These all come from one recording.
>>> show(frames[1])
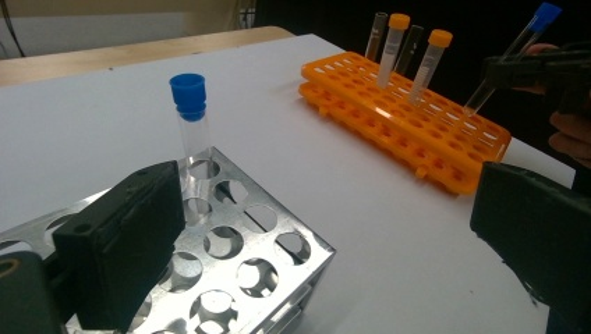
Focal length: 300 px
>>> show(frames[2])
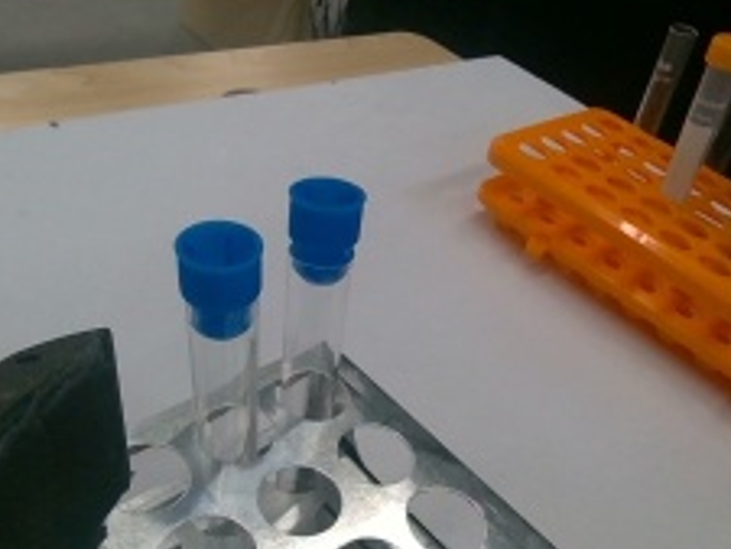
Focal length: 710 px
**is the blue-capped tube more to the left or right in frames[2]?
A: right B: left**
B

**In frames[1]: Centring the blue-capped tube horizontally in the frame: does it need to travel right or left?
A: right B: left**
B

